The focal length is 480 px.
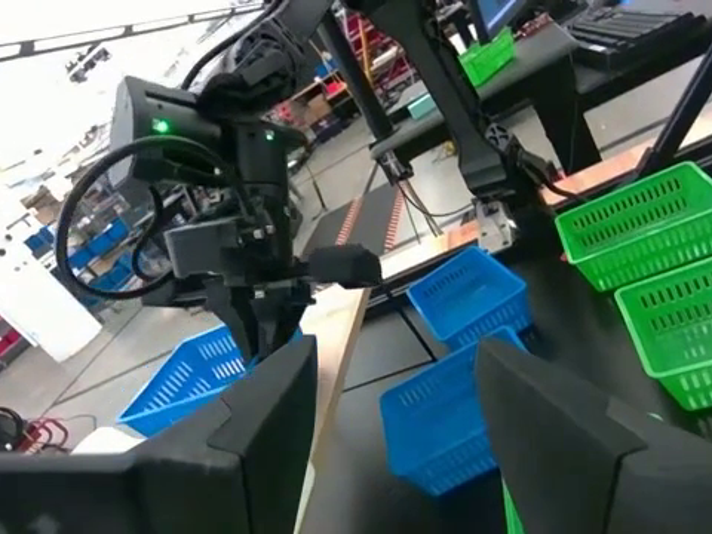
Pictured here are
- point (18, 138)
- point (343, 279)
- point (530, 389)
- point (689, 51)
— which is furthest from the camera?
point (18, 138)

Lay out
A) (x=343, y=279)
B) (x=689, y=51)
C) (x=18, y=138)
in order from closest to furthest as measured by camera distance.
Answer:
1. (x=343, y=279)
2. (x=689, y=51)
3. (x=18, y=138)

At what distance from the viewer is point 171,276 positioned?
361 millimetres

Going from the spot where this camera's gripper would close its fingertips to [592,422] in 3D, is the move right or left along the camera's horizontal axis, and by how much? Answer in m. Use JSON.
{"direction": "right", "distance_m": 0.023}

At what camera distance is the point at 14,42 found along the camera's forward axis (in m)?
3.214

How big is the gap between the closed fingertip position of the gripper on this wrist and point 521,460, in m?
0.035

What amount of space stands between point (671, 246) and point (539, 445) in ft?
1.685

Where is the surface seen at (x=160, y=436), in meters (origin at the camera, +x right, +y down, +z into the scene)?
(-0.025, 0.022, 0.062)

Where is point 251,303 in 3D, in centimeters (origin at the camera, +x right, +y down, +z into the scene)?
(-8.2, 2.9, 37.7)

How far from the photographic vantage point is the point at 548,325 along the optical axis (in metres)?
0.547

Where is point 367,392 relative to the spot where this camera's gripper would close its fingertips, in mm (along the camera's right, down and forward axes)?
(5, 145, 523)

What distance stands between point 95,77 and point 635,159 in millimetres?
4909

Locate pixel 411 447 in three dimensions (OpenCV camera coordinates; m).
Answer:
(0.056, 0.182, 0.483)

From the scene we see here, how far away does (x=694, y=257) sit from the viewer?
495mm

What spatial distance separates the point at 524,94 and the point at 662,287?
27.07 inches

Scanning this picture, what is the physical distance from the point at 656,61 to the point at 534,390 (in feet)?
3.521

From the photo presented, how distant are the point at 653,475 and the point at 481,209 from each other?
69.3cm

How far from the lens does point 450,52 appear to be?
565 mm

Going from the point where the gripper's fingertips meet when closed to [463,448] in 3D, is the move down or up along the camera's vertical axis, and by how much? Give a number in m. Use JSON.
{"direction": "down", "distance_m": 0.139}

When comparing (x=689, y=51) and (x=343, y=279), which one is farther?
(x=689, y=51)

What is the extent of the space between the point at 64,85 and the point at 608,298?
5075 mm

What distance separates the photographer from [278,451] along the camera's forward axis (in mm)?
72

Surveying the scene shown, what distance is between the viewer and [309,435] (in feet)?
0.307

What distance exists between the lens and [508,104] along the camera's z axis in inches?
39.71

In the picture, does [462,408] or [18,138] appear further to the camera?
[18,138]

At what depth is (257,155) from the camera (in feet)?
1.218

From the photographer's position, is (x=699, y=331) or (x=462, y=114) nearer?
(x=699, y=331)
